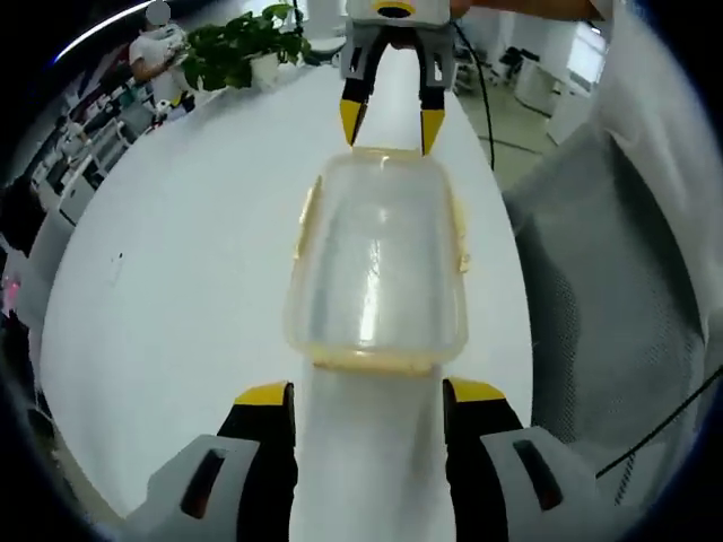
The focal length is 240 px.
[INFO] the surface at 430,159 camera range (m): 0.306
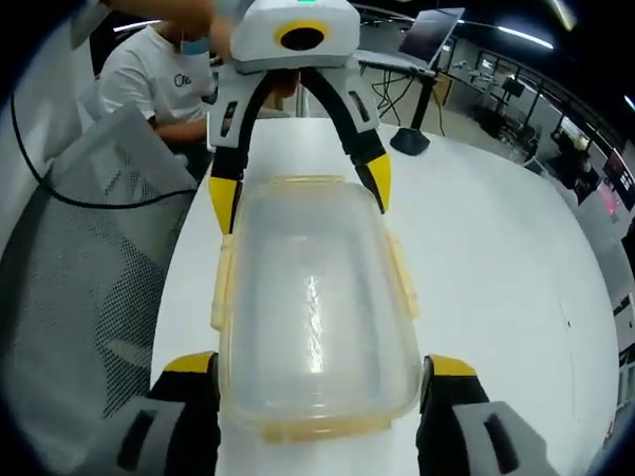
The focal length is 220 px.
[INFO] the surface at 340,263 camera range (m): 0.134
